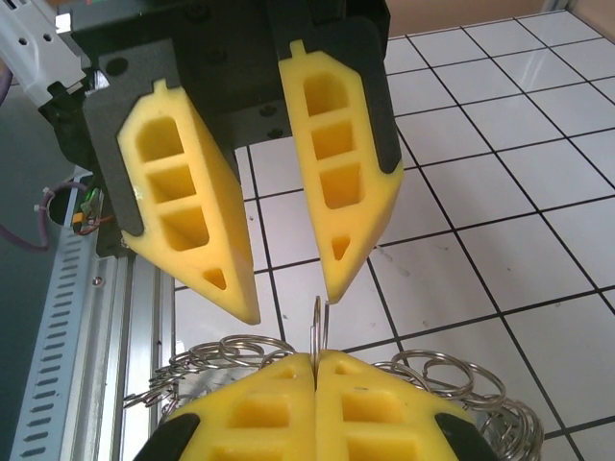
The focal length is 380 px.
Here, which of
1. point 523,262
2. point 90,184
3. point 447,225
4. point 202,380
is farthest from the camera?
point 90,184

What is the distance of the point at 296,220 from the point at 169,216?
32.8 cm

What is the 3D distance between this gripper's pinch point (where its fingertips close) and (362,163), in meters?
0.053

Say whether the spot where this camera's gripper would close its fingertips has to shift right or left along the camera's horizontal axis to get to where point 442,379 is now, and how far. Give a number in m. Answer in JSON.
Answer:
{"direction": "right", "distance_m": 0.112}

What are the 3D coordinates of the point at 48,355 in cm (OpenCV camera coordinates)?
(-23.9, 11.2, 34.7)

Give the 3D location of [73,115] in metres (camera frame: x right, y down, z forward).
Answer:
(-0.207, -0.105, 0.333)

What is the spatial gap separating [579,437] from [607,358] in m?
0.076

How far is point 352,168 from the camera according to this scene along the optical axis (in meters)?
0.096

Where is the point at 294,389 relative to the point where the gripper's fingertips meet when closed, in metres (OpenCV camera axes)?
(-0.004, -0.005, -0.021)

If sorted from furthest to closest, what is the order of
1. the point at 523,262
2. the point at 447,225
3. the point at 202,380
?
1. the point at 447,225
2. the point at 523,262
3. the point at 202,380

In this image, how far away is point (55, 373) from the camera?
1.105ft

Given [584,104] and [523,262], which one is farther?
[584,104]

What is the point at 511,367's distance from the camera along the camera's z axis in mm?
320

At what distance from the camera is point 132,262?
40.3 centimetres

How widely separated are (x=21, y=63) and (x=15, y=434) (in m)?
0.304

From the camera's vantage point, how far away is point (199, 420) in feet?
0.205

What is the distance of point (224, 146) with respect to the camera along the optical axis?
13.6cm

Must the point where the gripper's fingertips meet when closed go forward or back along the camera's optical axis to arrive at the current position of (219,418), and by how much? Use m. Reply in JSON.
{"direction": "back", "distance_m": 0.030}

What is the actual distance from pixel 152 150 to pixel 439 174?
0.410m

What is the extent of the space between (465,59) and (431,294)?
1.413 feet

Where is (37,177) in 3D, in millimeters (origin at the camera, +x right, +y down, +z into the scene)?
(-350, -75, 489)

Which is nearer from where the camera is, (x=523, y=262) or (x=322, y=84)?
(x=322, y=84)

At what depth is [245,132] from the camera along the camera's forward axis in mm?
148

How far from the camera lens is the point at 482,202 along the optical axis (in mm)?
426

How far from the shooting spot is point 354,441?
0.188 ft

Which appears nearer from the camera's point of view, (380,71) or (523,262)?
(380,71)

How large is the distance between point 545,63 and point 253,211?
510 mm
